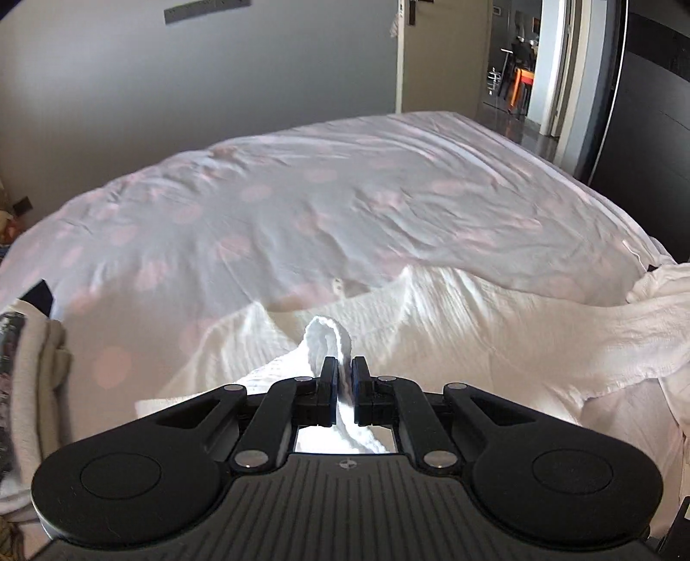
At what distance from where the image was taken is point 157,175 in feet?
2.427

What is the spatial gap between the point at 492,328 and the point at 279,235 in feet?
1.192

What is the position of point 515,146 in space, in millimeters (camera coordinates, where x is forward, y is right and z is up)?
(832, 523, 442)

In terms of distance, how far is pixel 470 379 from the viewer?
1.125 ft

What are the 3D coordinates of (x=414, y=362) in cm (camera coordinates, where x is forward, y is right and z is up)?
(36.0, 7.8, -8.5)

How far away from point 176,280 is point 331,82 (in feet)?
4.828

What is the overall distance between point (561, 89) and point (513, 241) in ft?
9.317

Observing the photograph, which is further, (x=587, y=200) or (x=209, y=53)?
(x=209, y=53)

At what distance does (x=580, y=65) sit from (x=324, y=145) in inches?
60.40

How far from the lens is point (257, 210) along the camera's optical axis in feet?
1.921

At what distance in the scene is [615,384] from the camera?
12.48 inches

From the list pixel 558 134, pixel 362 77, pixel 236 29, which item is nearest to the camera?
pixel 236 29

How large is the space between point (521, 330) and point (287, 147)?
2.350 ft

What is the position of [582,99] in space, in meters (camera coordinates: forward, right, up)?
(1.137, 1.255, 1.003)

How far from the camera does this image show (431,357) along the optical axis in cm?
36.4

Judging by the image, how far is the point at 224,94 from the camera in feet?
4.271

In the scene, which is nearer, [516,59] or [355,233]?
[355,233]

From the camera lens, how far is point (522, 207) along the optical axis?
0.591m

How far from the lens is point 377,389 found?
0.105 metres

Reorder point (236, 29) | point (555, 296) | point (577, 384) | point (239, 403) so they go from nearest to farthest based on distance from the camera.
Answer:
point (239, 403) < point (577, 384) < point (555, 296) < point (236, 29)

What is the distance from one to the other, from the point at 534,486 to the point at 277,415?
0.064 m

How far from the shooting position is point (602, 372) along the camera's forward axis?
1.088 ft

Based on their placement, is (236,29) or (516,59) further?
(516,59)
